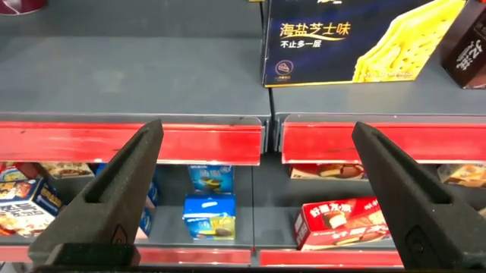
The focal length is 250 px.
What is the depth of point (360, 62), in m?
0.227
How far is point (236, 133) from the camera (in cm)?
22.3
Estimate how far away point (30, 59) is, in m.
0.290
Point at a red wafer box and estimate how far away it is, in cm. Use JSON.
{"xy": [338, 223], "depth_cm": 45.7}
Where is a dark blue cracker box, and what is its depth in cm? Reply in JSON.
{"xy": [209, 209], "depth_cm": 46.2}
